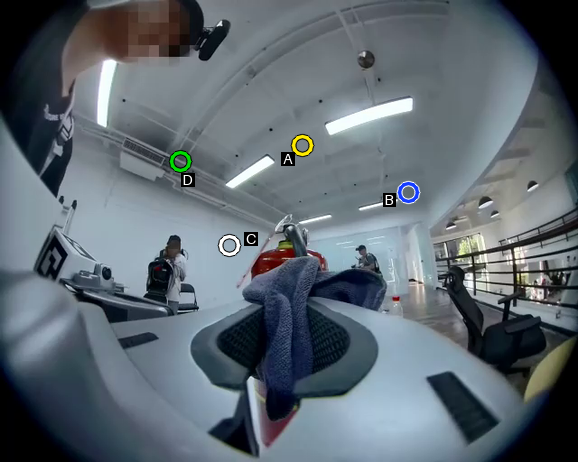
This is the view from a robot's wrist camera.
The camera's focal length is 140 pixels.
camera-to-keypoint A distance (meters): 2.87
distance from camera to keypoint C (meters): 3.91
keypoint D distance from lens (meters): 2.09
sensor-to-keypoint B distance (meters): 4.03
